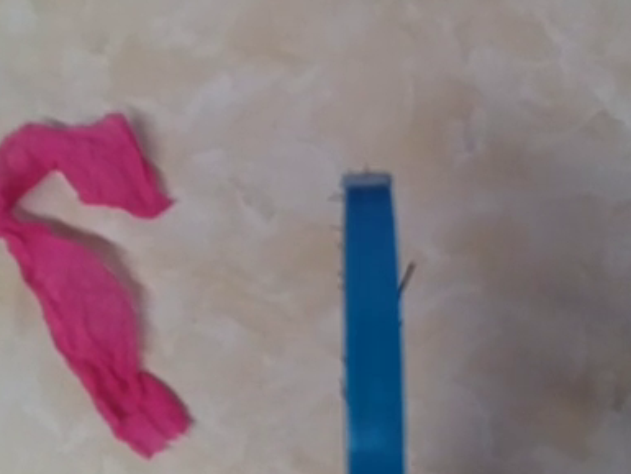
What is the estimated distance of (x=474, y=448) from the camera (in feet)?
0.744

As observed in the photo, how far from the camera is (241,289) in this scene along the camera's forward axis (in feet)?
0.792

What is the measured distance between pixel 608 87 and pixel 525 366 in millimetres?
94

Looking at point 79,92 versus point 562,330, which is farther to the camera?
point 79,92

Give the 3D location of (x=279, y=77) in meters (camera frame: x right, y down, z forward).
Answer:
(-0.011, -0.050, 0.260)

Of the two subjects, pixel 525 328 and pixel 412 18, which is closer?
pixel 525 328

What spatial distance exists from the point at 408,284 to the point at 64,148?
4.46 inches

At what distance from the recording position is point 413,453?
227 mm

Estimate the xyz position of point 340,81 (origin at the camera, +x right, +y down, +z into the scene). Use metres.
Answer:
(0.008, -0.049, 0.259)

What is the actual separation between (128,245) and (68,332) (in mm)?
31

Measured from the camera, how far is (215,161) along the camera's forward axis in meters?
0.253

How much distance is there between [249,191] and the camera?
25.0cm

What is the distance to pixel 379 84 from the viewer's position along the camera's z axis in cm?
25.8

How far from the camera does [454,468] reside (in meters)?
0.226

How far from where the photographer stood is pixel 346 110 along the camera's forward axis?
25.6cm

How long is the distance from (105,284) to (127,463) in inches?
2.04

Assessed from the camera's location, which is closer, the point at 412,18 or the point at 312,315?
the point at 312,315

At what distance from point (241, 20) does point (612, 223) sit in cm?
13.3

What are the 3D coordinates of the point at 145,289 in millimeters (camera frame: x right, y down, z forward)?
(-50, 15, 242)

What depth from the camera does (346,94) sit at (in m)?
0.257

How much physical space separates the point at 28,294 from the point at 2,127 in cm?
5.6
